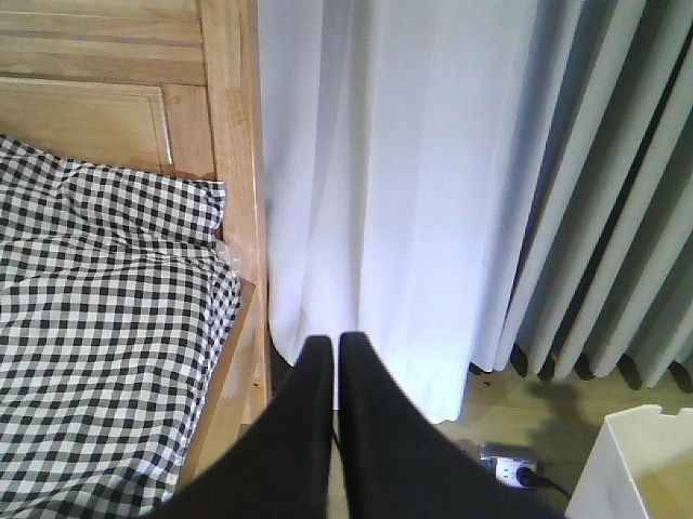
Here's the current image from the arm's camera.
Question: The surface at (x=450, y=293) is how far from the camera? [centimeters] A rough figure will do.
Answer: Approximately 101 cm

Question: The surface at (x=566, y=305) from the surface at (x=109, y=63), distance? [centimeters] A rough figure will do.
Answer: Approximately 101 cm

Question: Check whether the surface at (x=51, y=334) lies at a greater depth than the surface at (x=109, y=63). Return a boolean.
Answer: False

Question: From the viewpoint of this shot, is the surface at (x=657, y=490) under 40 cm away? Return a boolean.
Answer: False

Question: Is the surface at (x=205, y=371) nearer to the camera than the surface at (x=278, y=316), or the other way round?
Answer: The surface at (x=205, y=371)

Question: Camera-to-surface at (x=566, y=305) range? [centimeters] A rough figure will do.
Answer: Approximately 118 cm

